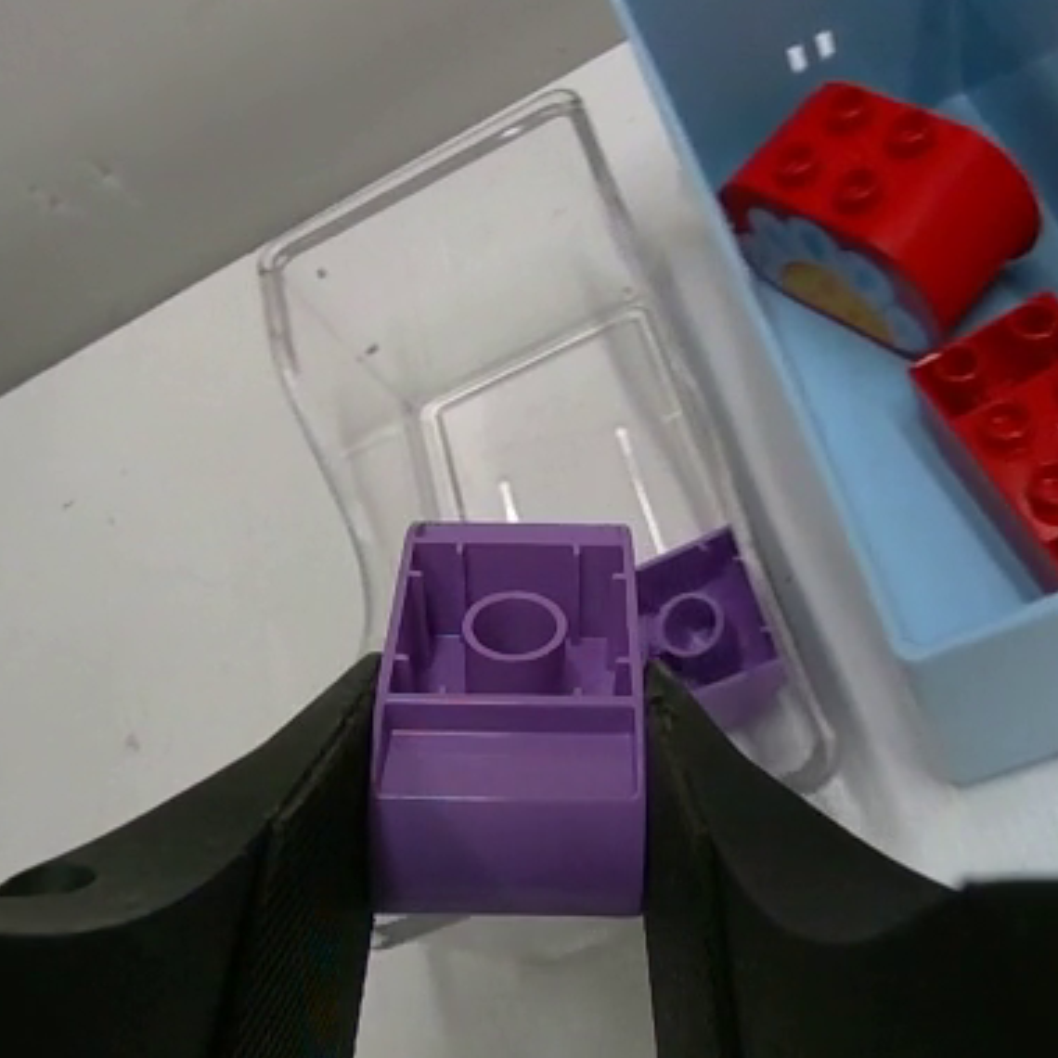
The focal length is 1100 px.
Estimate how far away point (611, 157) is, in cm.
31.1
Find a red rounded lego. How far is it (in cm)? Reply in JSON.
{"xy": [878, 212], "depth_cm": 21.4}
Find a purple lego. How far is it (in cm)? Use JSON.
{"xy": [508, 811], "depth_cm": 12.1}
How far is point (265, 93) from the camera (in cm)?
36.9
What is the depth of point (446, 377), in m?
0.298
